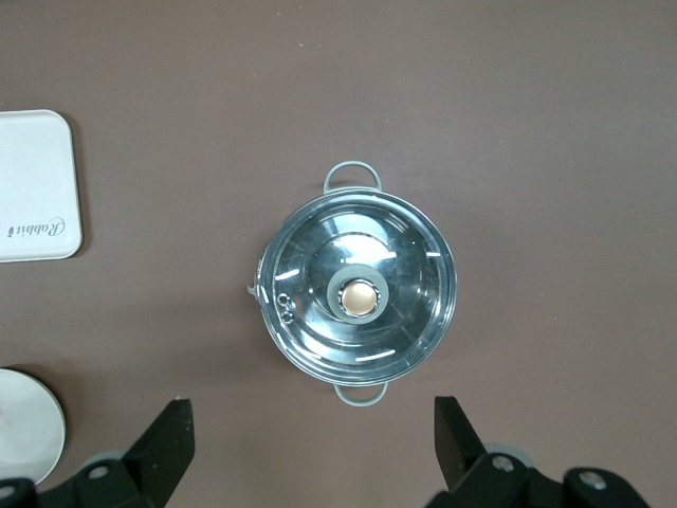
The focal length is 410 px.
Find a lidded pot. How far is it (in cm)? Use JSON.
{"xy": [361, 297], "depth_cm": 44.7}
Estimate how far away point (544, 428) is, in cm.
65.0
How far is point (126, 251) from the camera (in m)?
0.623
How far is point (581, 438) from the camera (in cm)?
65.2
